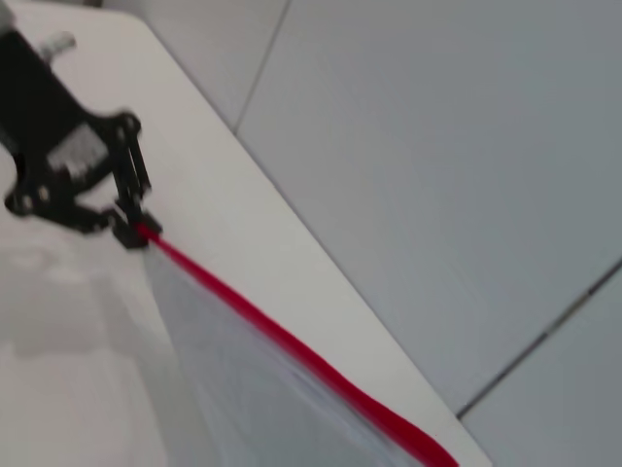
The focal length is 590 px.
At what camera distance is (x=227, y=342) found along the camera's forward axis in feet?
1.441

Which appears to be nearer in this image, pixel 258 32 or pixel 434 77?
pixel 434 77

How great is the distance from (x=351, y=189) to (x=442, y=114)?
4.67 inches

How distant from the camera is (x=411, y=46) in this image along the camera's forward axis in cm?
47.4

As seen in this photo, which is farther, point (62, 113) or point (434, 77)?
point (434, 77)

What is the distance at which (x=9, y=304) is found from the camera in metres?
0.387

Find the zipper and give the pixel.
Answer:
(273,332)

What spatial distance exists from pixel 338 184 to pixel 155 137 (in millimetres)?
192

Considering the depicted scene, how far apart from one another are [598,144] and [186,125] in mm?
413

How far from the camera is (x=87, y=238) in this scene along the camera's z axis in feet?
1.497

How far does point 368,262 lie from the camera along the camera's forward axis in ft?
1.776

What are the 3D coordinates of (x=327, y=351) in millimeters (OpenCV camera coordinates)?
(8, 95, 479)

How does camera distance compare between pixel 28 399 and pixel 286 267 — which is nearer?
pixel 28 399

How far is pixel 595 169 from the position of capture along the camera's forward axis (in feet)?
1.252

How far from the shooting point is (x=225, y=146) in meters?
0.636

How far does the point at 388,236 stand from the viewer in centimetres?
51.9

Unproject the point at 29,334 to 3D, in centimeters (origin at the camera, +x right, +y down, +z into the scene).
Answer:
(-18.3, 6.3, 37.8)
